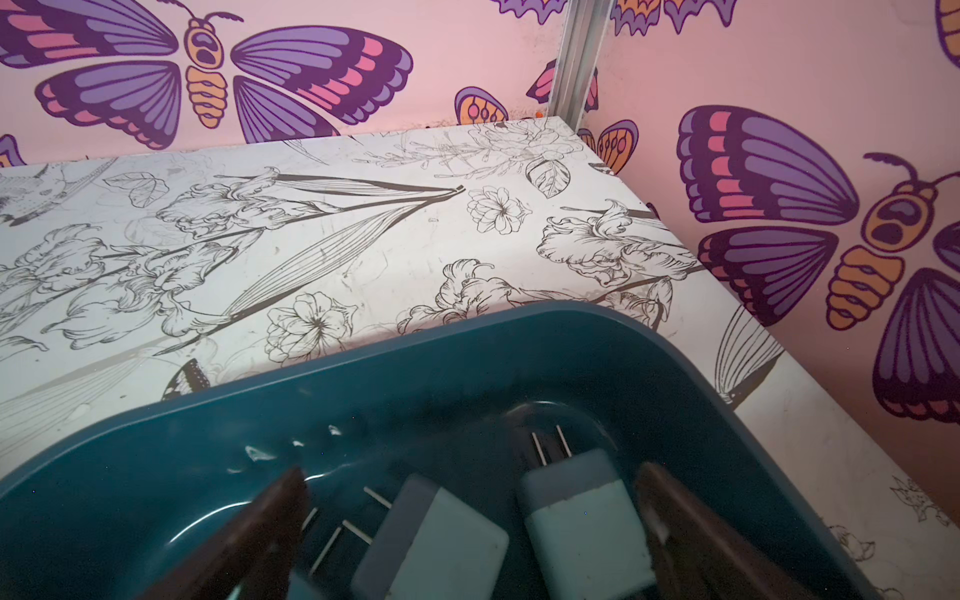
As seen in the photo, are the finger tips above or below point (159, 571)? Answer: The finger tips appear above point (159, 571) in the photo.
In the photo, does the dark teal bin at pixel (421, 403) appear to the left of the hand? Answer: Yes
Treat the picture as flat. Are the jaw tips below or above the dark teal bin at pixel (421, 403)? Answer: In the picture, the jaw tips are below the dark teal bin at pixel (421, 403).
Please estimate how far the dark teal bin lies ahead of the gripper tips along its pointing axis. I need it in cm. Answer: About 6.0 cm, forward only.
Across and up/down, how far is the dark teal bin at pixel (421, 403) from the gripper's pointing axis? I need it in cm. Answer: The gripper should go 2.6 cm to the left and 2.7 cm down.
